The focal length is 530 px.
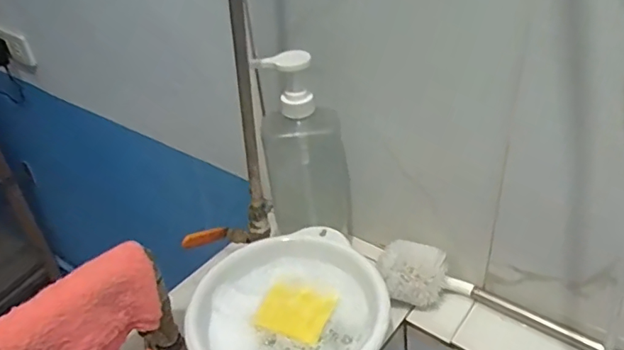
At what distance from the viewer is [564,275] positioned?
53.4cm

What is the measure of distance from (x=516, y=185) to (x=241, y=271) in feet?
1.01

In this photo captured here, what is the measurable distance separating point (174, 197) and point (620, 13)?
1200 mm

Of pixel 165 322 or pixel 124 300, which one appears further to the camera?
pixel 165 322

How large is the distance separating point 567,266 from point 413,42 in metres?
0.29

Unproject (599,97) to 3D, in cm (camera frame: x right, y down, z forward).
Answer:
(23.8, -6.4, 42.8)

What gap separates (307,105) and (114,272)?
0.25 meters

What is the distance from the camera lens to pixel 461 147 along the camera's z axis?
0.56 metres

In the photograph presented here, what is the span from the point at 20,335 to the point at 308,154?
1.059 ft

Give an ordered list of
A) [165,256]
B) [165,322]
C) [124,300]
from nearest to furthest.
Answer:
[124,300] → [165,322] → [165,256]

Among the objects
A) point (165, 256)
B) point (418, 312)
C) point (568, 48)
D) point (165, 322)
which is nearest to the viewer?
point (568, 48)

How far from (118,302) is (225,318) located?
0.418 feet

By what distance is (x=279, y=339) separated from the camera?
21.42 inches

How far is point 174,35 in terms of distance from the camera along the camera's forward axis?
1415mm

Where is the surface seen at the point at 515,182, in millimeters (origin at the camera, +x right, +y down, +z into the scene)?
(205, 8, 520)

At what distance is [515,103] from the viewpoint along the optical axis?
476mm

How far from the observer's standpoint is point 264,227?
2.059 feet

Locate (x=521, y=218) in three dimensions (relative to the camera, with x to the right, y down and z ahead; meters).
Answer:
(0.217, 0.045, 0.537)

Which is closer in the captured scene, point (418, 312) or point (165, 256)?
point (418, 312)

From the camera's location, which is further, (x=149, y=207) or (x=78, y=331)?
(x=149, y=207)

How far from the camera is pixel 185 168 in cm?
135.8

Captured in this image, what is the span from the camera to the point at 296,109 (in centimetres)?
55.5

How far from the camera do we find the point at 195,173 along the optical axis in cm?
136.9
